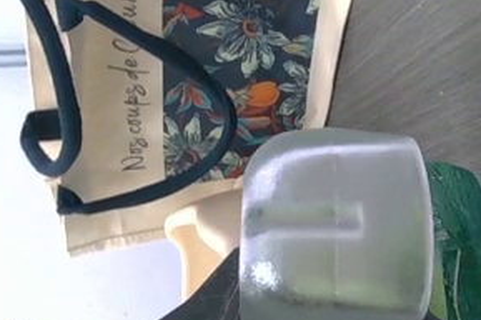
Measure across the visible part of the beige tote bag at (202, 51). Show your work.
Real span ≈ 27.6 cm
Opposite edges: (29, 46), (337, 56)
Span in pixels = √((337 - 29)² + (56 - 46)²) = 308 px
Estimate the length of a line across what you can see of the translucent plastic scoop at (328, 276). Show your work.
Real span ≈ 2.7 cm
Opposite edges: (240, 276), (430, 276)
Span in pixels = 430 - 240 = 190 px
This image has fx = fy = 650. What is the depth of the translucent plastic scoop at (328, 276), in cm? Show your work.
Depth = focal length · real span / span in pixels = 650 · 2.7 / 190 = 9.2 cm
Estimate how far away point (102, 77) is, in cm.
54.0
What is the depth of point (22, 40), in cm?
102.4
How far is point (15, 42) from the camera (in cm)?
102.5
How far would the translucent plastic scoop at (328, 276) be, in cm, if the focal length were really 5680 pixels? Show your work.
Depth = focal length · real span / span in pixels = 5680 · 2.7 / 190 = 80.7 cm
